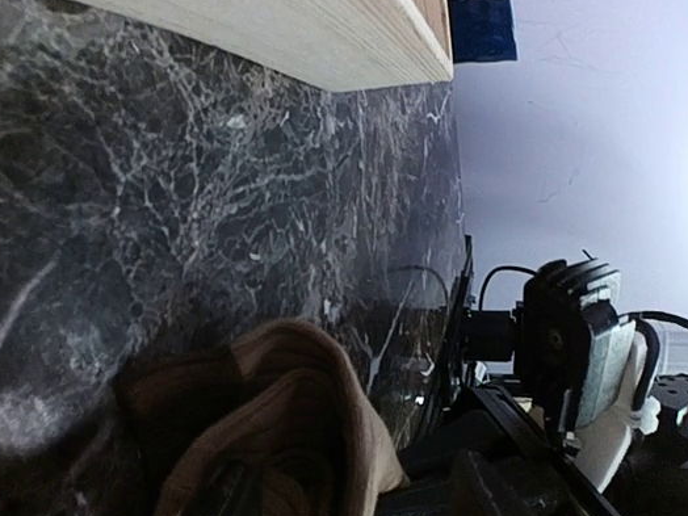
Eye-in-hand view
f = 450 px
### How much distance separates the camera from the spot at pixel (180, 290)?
About 0.104 metres

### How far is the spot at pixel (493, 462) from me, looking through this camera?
About 0.154 metres

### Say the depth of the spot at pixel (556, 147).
About 0.602 metres

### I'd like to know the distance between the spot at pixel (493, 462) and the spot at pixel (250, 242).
About 0.121 metres

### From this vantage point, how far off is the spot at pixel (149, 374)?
About 0.093 metres

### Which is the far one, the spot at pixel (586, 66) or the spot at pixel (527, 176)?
The spot at pixel (527, 176)

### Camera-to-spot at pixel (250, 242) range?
About 0.133 metres

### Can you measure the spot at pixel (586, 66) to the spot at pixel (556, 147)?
About 0.131 metres

